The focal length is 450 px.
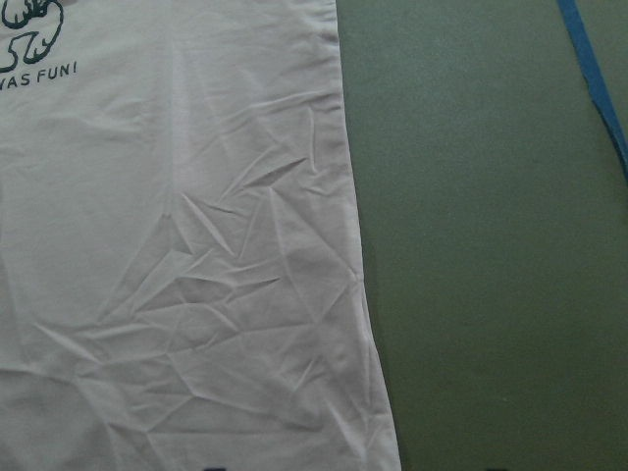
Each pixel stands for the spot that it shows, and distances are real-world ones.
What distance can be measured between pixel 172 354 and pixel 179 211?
3.33 inches

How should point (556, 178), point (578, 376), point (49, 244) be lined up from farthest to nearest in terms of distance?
point (49, 244), point (556, 178), point (578, 376)

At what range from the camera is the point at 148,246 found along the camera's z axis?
0.274 meters

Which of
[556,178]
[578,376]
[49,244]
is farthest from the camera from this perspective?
[49,244]

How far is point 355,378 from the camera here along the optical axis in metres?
0.232

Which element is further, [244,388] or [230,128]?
[230,128]

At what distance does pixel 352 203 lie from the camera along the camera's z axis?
260 mm

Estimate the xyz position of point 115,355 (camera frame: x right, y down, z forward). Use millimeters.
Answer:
(-114, 69, 258)

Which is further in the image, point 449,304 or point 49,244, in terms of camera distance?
point 49,244

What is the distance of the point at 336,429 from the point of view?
0.744 feet

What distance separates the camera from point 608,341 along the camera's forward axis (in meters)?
0.218

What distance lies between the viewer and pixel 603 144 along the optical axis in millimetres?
246

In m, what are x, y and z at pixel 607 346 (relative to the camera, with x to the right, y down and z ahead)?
(0.141, 0.054, 0.218)

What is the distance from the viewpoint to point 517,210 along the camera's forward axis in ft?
0.799

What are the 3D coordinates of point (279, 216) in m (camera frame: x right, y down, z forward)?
(-0.021, -0.010, 0.265)

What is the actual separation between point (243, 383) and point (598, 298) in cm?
18.5

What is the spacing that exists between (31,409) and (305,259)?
17.8cm

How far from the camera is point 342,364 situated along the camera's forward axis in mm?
234

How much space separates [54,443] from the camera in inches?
9.83

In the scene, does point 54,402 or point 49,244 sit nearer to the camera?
point 54,402

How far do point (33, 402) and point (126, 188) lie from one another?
13.5 centimetres

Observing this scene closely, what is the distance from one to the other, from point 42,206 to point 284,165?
16.2cm

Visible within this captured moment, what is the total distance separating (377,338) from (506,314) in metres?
0.066
